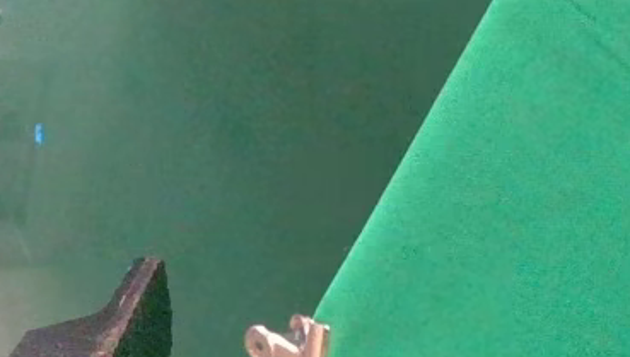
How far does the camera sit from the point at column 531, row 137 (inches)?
11.8 in, roughly.
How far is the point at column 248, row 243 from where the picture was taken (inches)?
I'd estimate 21.0 in.
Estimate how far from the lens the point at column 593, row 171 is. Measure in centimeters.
Close to 28.0 cm.
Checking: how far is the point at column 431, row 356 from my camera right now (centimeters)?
Somewhere near 36.3 cm.
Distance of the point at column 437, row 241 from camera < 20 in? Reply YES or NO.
YES
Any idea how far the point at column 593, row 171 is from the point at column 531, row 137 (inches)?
Around 1.2 in, point to point.
